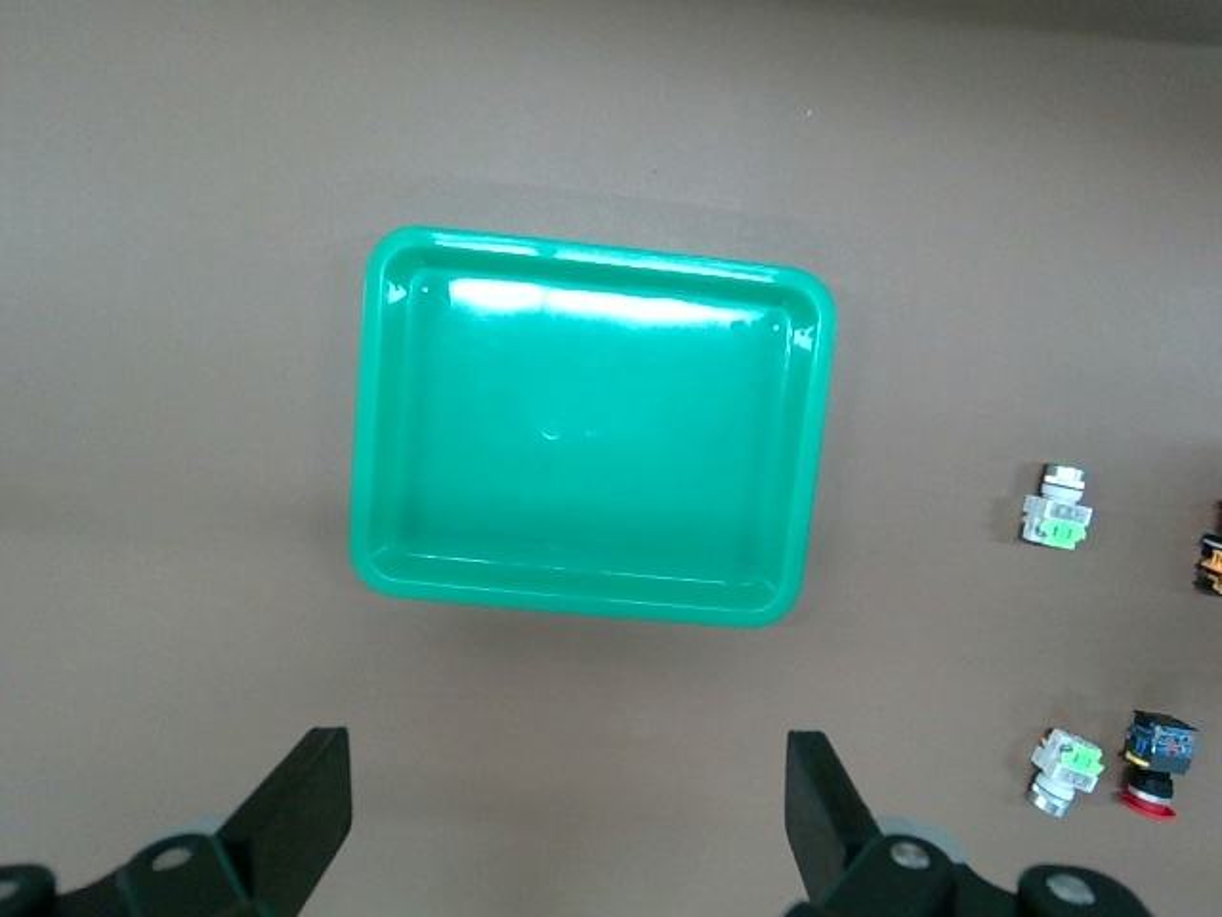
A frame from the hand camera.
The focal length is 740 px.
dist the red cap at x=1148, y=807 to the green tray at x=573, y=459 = 21.3 inches
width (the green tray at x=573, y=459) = 13.1 inches
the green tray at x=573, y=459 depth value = 22.0 inches
